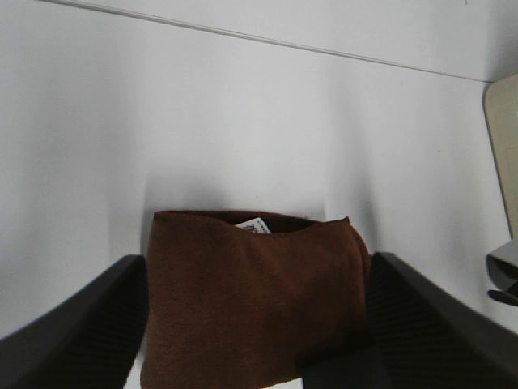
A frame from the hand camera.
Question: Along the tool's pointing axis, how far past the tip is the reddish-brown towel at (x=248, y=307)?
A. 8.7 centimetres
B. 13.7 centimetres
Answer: A

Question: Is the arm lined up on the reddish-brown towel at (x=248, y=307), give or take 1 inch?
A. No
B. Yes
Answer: A

